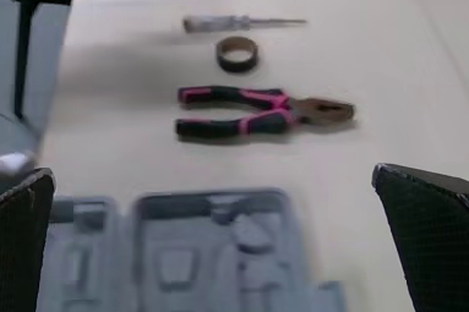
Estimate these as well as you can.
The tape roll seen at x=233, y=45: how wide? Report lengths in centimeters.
4.0 cm
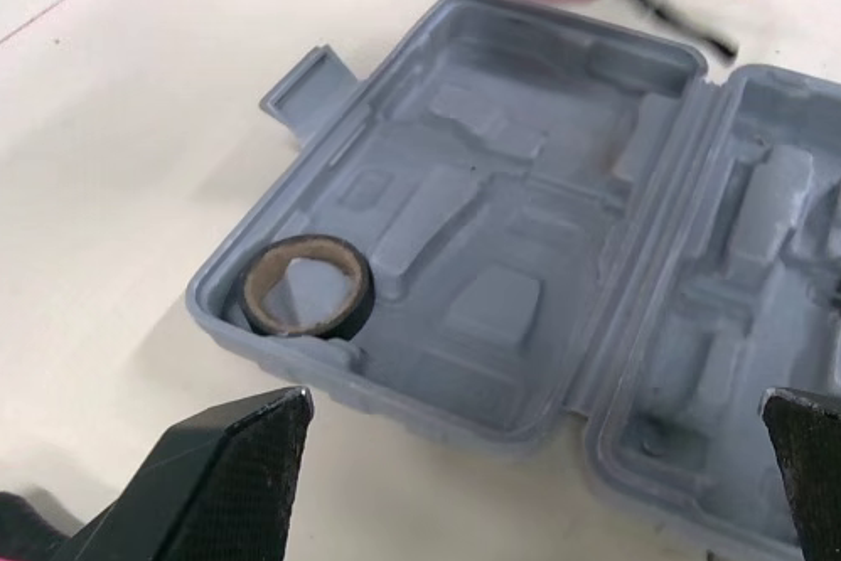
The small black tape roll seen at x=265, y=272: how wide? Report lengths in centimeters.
4.5 cm
